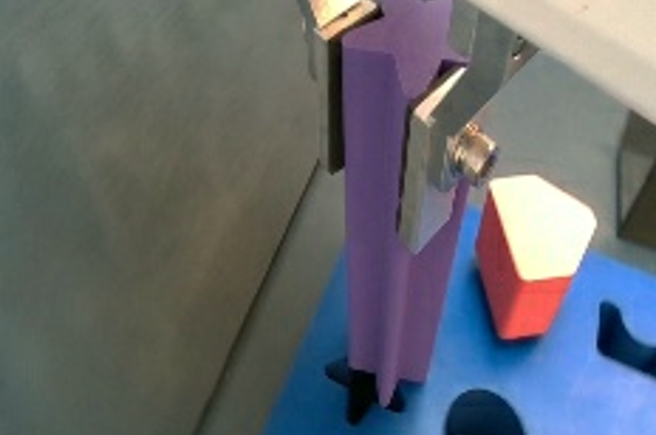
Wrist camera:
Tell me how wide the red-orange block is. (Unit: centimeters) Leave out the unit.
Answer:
5.5
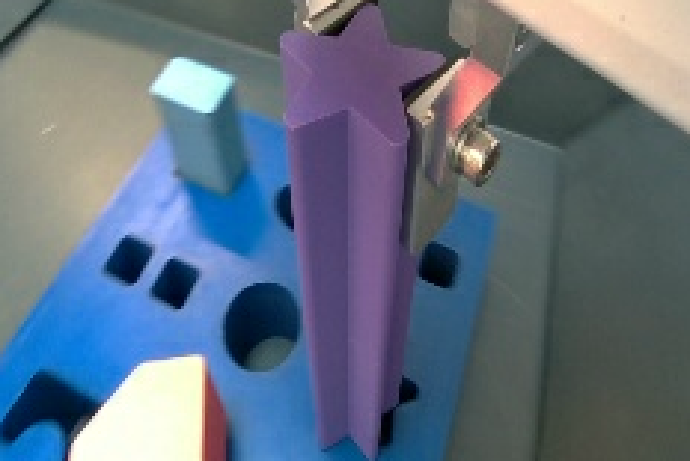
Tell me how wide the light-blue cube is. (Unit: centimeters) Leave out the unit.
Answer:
4.0
